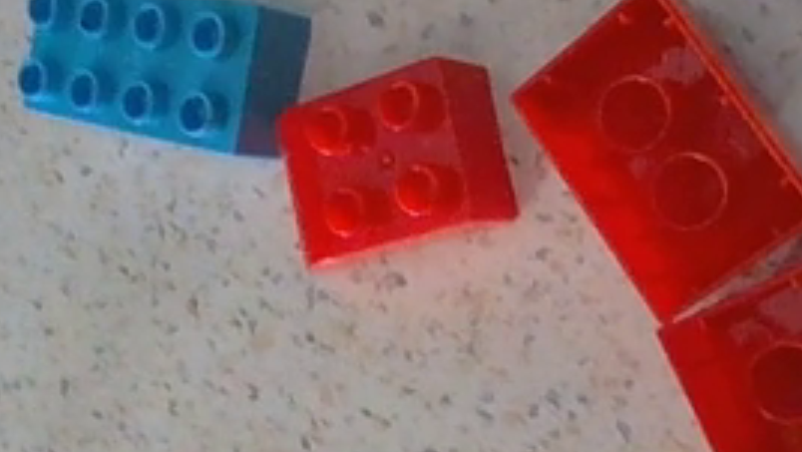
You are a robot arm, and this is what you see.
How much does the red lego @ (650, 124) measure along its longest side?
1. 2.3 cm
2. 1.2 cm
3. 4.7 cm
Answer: 3
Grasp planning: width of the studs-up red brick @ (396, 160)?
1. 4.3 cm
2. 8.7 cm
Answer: 1
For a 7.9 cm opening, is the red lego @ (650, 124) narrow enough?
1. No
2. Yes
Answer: 2
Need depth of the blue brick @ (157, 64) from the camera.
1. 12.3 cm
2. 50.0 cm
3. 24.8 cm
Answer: 3
